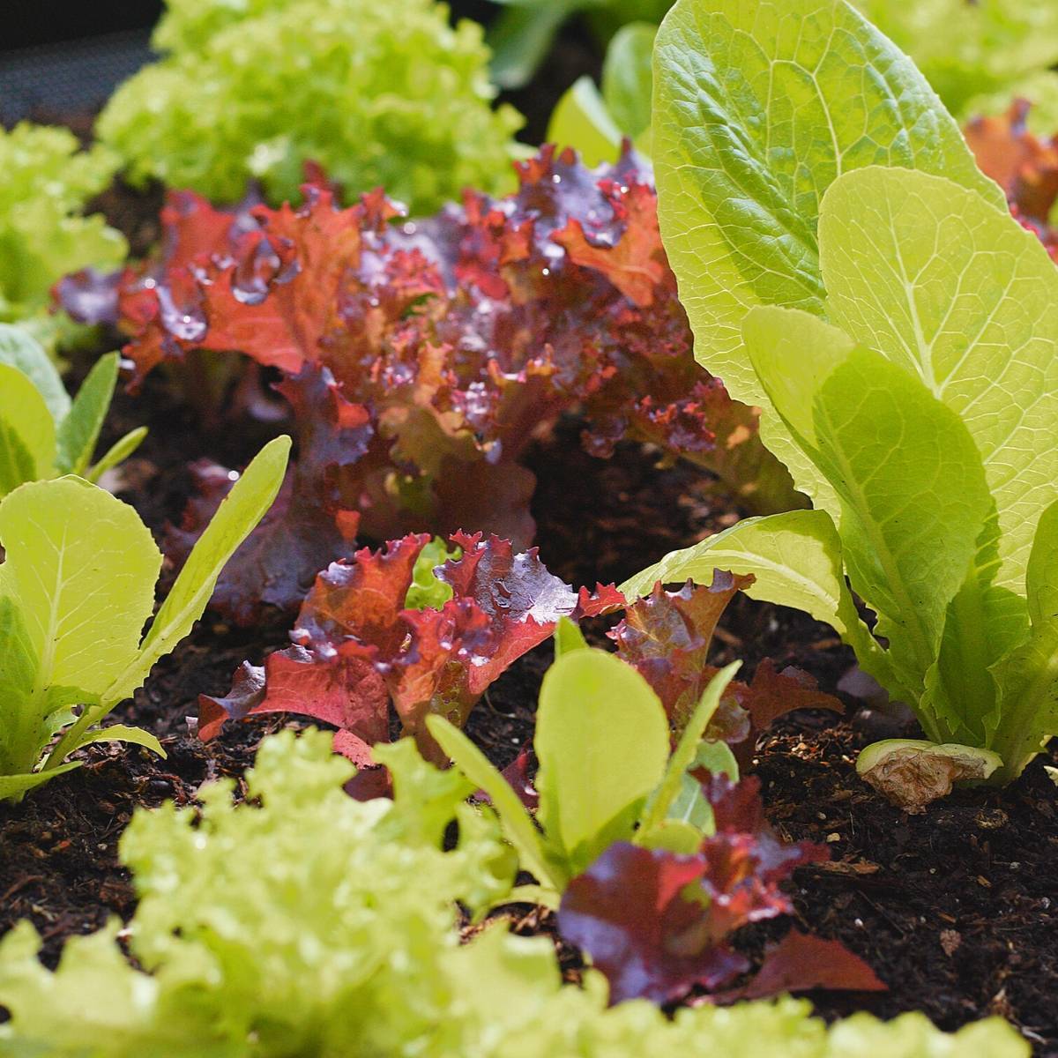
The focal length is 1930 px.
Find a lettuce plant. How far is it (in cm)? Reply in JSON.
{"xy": [435, 354], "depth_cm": 56.8}
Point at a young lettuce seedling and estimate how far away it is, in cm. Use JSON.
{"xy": [599, 767], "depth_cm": 41.4}
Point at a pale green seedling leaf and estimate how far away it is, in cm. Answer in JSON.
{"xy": [885, 482], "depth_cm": 45.6}
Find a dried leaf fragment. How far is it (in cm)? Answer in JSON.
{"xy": [921, 769], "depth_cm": 48.4}
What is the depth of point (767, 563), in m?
0.488
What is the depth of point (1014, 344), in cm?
44.9
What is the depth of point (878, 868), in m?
0.470
